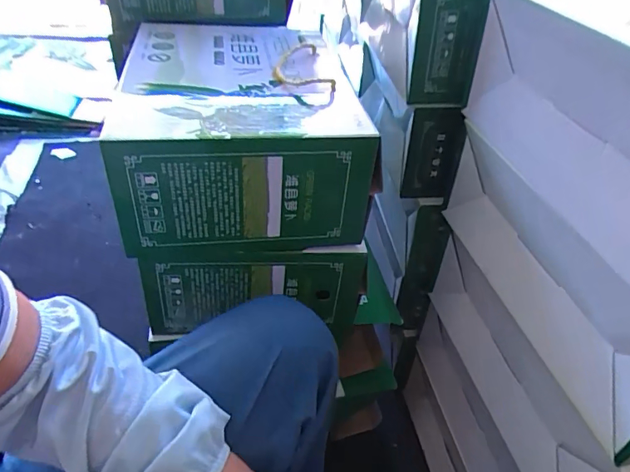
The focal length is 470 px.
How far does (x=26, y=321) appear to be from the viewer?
1.038ft

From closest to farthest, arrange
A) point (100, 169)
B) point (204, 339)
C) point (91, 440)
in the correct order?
point (91, 440)
point (204, 339)
point (100, 169)

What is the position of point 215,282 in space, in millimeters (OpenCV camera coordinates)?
(-116, 55, 550)

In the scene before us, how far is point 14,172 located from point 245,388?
3.951 feet

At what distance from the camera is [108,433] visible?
1.077ft

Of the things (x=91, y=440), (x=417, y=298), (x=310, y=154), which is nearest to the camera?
(x=91, y=440)

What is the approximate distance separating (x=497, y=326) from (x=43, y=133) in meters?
1.407

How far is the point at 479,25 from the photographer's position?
0.501 metres

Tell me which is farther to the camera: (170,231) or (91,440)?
(170,231)

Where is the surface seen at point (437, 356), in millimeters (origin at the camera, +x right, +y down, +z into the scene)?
(189, 185, 726)

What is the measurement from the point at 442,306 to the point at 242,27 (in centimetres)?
48.0

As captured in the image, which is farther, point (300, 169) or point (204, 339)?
point (300, 169)

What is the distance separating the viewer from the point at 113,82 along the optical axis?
162.2 centimetres

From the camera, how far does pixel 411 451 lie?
2.626ft

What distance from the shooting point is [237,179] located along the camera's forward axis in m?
0.459

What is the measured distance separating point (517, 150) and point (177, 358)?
383mm

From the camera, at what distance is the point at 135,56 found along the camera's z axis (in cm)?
56.8

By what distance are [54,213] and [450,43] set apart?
1066 millimetres

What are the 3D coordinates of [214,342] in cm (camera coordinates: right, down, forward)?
(-8.6, 9.2, 40.4)

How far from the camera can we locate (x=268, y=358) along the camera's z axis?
40.0 cm

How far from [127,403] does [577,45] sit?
17.27 inches

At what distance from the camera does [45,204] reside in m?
1.216

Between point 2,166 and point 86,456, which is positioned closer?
point 86,456
